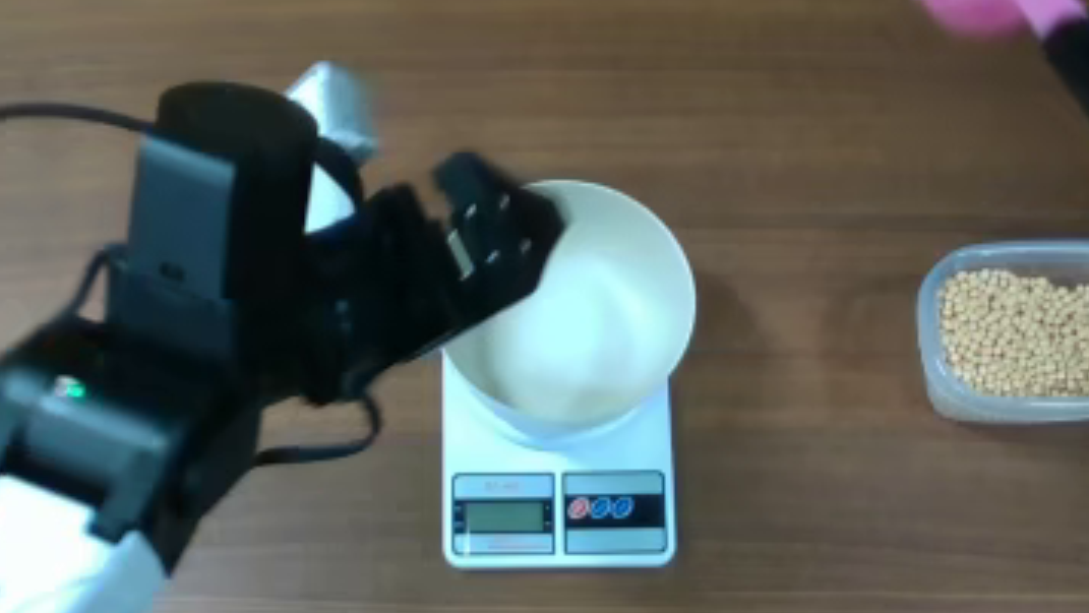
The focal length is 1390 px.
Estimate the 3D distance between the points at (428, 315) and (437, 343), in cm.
1.5
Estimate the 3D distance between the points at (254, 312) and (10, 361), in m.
0.099
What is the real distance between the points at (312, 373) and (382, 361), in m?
0.055
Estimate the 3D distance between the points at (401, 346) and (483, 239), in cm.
5.8
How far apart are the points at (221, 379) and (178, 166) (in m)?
0.077
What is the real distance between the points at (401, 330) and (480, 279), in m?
0.041
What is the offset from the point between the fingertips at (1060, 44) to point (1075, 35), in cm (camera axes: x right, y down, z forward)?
0.2, 0.0, -1.1
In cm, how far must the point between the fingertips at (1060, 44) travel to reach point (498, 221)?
26.3
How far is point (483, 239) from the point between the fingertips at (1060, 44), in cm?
27.1
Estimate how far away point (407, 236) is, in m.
0.573
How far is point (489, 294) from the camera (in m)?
0.583
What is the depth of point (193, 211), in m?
0.468
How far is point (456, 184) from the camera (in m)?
0.582
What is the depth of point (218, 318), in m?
0.486
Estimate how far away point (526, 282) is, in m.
0.576
